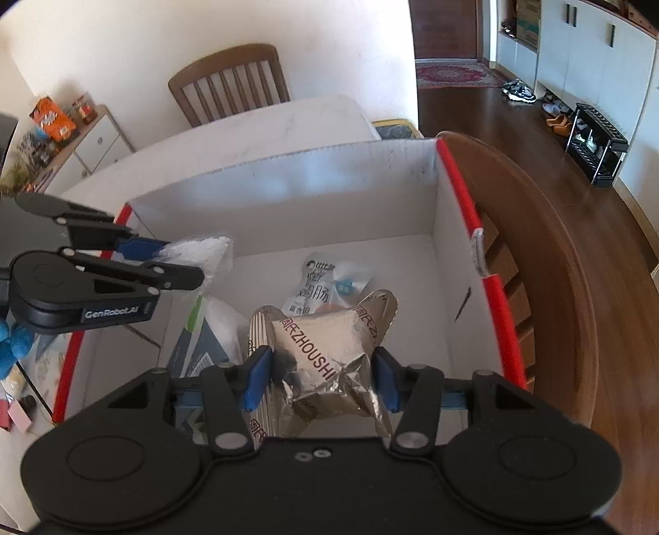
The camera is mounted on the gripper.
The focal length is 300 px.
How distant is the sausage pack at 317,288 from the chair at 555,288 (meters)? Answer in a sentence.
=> The segment joining the chair at 555,288 and the sausage pack at 317,288 has a length of 0.209m.
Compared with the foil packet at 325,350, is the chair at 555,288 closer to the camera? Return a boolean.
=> false
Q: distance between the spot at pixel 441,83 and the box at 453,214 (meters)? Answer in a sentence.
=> From the spot at pixel 441,83 to the box at 453,214 it is 2.406m.
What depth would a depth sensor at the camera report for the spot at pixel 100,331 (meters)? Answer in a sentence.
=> The z-distance from the camera to the spot at pixel 100,331 is 0.195m.
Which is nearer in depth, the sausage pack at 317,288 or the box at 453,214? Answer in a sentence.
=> In the comparison between the sausage pack at 317,288 and the box at 453,214, the closer to the camera is the box.
